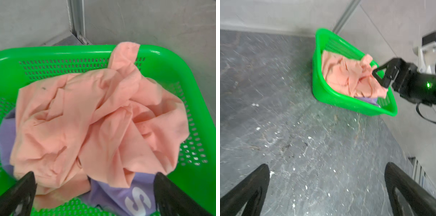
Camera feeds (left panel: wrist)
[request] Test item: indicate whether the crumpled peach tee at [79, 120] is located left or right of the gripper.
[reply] left
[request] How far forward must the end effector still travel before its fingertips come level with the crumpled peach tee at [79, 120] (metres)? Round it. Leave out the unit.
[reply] 0.10
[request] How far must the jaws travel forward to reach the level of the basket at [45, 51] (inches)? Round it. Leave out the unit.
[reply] 7
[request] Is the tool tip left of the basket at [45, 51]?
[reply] no
